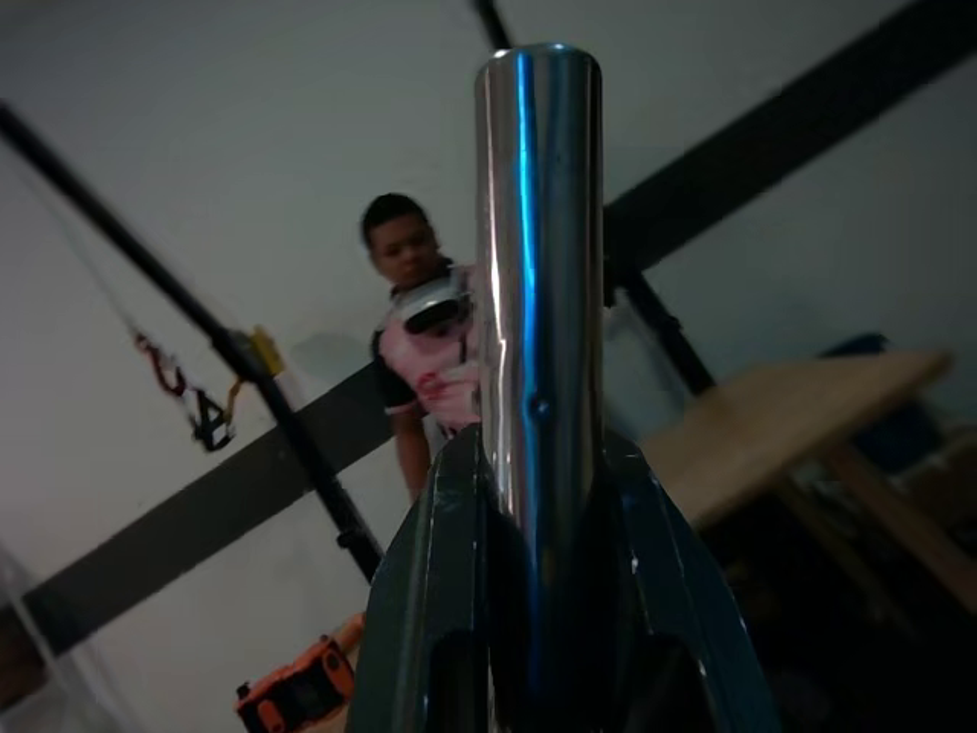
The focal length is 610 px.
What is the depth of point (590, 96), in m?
0.085
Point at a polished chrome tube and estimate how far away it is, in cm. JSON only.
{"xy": [541, 298], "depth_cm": 8.0}
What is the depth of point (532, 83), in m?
0.080
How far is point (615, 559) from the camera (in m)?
0.072
